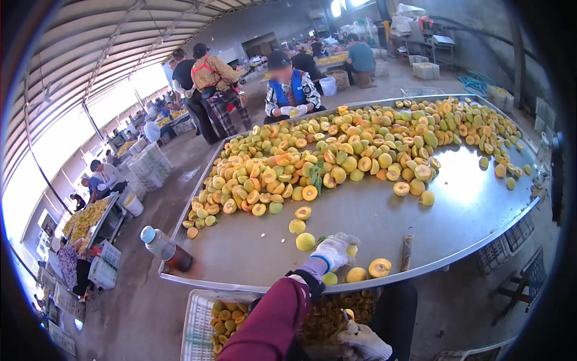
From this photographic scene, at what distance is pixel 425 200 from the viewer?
50.8 cm

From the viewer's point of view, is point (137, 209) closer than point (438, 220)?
No

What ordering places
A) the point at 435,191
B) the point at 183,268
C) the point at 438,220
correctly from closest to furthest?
the point at 438,220
the point at 435,191
the point at 183,268

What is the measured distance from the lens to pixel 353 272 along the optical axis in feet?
1.451

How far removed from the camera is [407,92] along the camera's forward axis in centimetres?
148.8

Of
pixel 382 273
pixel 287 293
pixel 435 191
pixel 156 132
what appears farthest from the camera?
pixel 156 132

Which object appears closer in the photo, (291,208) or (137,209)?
(291,208)

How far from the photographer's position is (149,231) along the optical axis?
1.714 ft

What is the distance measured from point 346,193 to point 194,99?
2464mm

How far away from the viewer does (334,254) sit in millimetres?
415

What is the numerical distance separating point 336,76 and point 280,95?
72.41 inches

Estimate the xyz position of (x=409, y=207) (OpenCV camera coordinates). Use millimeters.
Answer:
(445, 98, 530)

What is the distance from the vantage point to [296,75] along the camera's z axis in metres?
1.283

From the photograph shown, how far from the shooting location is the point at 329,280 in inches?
17.79

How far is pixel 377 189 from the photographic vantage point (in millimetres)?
651

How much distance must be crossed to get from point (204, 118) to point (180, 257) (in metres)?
2.332

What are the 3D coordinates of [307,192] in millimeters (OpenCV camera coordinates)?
(98, 53, 721)

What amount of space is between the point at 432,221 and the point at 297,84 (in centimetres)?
127.9

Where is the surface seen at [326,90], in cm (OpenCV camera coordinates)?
(70.5, -141.8, 265.9)

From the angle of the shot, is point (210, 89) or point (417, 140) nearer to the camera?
point (417, 140)

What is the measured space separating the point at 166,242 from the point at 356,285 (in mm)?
664

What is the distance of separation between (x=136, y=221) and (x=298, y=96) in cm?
264.8

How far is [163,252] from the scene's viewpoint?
58.2 centimetres
